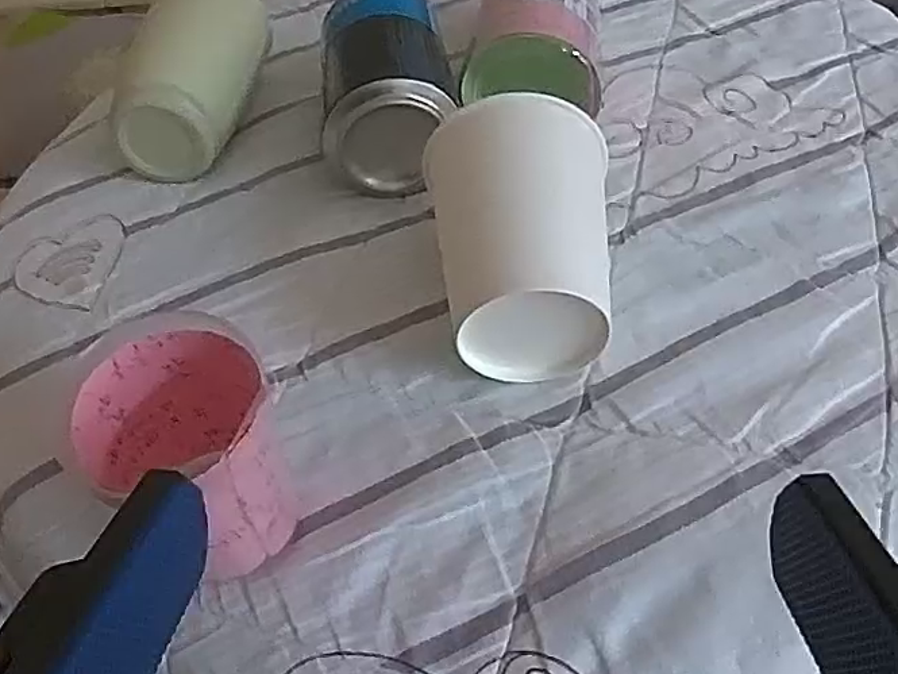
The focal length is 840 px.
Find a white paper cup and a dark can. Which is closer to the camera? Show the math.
White paper cup: at (517, 165), depth ≈ 28.8 cm
Dark can: at (382, 61), depth ≈ 35.9 cm
Compare the depths: 28.8 < 35.9
Closer: white paper cup
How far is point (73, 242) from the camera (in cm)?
38.1
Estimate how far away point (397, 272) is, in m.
0.345
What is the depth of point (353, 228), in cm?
36.7
